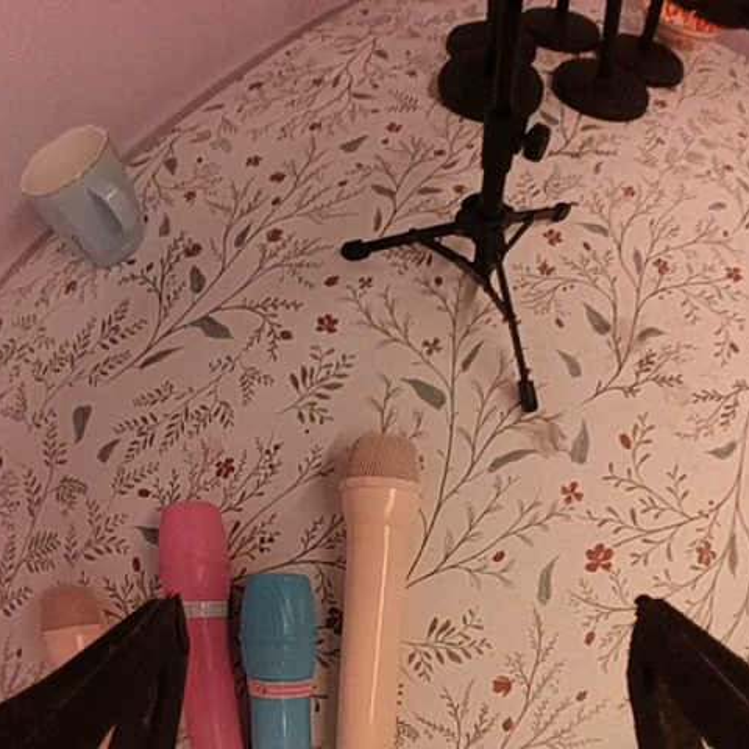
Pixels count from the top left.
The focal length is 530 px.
**Question:** Sweeping left in the camera image, does the gripper travel away from or toward the pink-headed mic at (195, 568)?
**Answer:** toward

**Question:** Is a leftward move in the image the correct choice for getting from the beige microphone at (379, 490) to the pink-headed mic?
**Answer:** yes

**Question:** Reading the photo row by row from the bottom, which of the beige microphone at (379, 490) or the blue microphone at (278, 635) would you reach first?
**Answer:** the blue microphone

**Question:** A caption banner slides in from one edge of the photo. From which edge, bottom or top, must it come to cover the blue microphone at (278, 635) before the beige microphone at (379, 490)?
**Answer:** bottom

